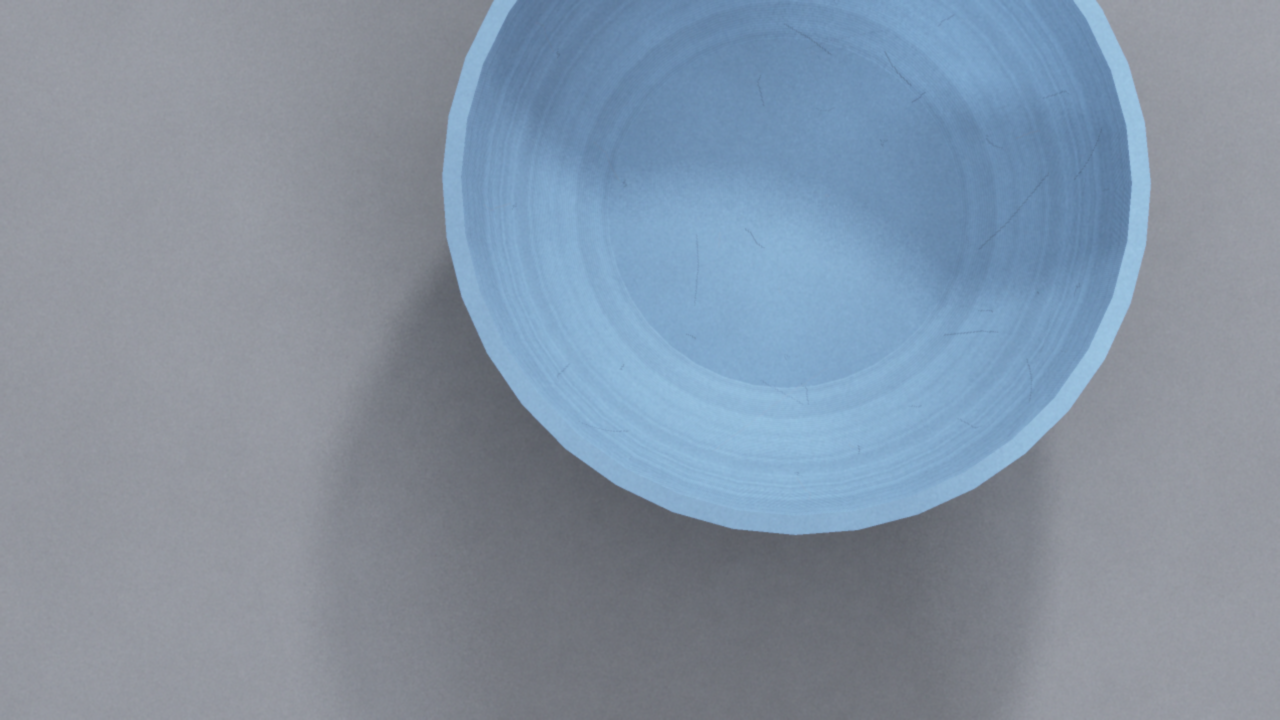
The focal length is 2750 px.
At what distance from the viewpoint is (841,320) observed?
470mm

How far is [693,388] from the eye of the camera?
46.5 cm

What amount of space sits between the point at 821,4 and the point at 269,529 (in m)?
0.130

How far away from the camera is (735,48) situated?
0.474 m

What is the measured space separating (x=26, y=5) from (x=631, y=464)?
0.448ft

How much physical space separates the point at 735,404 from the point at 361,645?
0.248 ft

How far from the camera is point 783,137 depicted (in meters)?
0.473

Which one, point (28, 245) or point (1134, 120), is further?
point (28, 245)

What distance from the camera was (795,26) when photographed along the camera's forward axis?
473mm

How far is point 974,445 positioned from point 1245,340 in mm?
60

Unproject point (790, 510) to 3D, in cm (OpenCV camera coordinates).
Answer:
(2.4, 2.4, 43.9)

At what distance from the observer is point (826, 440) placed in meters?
0.460

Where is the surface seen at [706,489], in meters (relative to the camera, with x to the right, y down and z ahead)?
(0.011, 0.021, 0.444)

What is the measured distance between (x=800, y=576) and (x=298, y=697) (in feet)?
0.288

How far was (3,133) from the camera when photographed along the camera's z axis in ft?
1.563

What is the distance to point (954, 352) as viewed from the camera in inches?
18.28

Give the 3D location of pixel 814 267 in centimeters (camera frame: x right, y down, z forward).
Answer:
(3.0, -1.6, 47.1)

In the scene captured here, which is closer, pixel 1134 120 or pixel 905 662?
pixel 1134 120

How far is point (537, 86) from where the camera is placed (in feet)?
1.506
